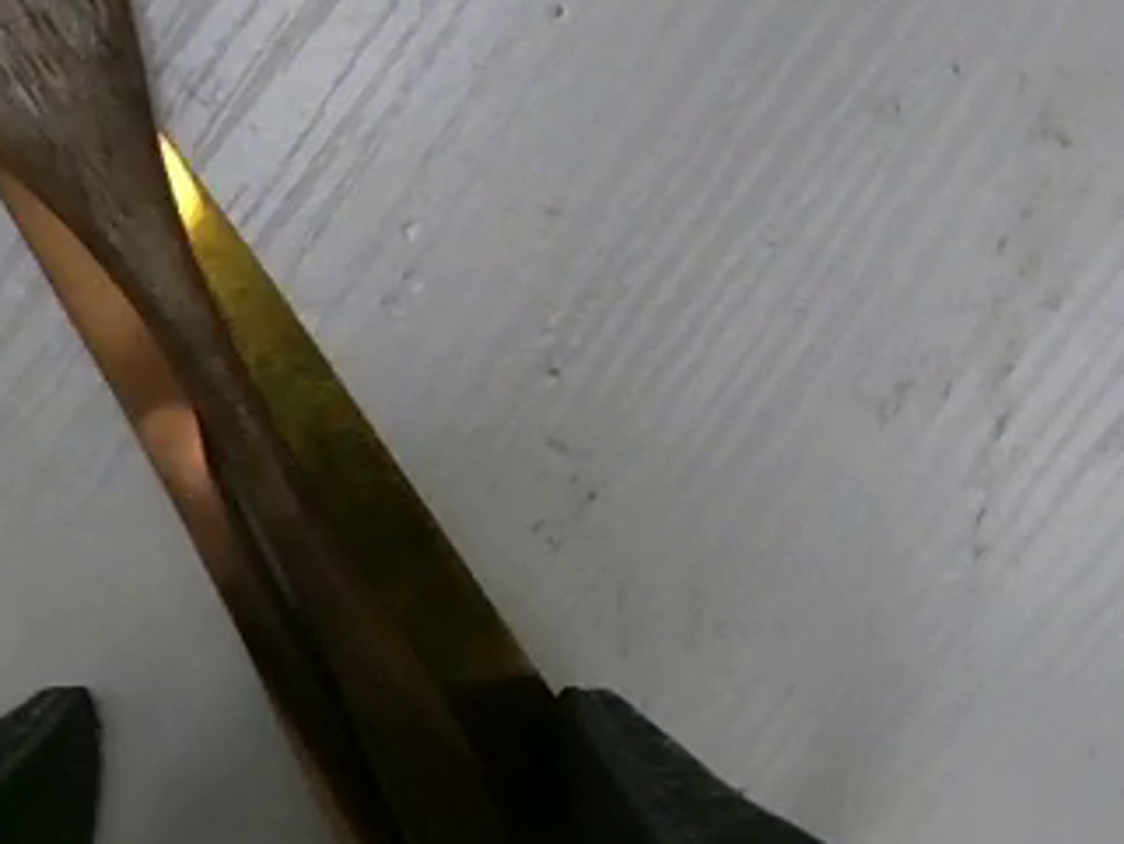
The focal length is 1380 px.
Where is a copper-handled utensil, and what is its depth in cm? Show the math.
Pixel: (411, 705)
Edges: (204, 558), (385, 460)
Size in pixels = √((385 - 204)² + (558 - 460)²) = 206 px
Actual size ≈ 2.2 cm
Distance from the camera = focal length · actual size / size in pixels = 1380 · 2.2 / 206 = 14.7 cm
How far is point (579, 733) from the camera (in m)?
0.133
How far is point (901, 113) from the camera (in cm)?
14.4
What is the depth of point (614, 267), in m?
0.146
